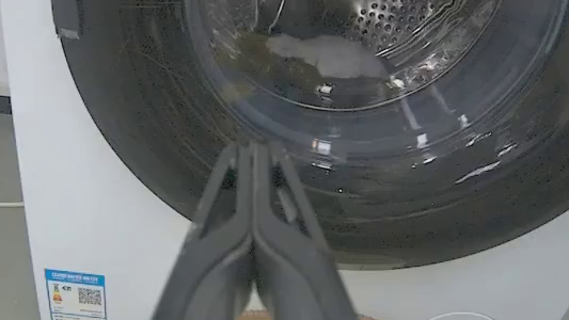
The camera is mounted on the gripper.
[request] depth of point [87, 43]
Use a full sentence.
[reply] From where the picture was taken, point [87, 43] is about 0.401 meters away.
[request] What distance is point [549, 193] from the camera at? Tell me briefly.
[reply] Point [549, 193] appears at a camera distance of 0.464 meters.
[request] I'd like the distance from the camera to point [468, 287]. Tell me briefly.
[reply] The photo places point [468, 287] at a depth of 0.593 meters.
